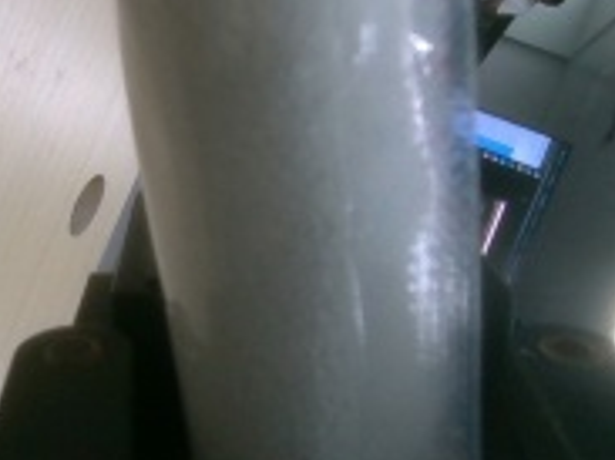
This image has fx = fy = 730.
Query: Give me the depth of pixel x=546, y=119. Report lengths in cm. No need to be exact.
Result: 384 centimetres
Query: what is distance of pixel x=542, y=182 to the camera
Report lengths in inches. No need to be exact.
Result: 149 inches
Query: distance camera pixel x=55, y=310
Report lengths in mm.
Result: 562 millimetres
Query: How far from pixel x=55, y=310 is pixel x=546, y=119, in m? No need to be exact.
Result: 3.61 metres
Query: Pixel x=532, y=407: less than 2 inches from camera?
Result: no
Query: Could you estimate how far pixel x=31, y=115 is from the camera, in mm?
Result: 389 millimetres
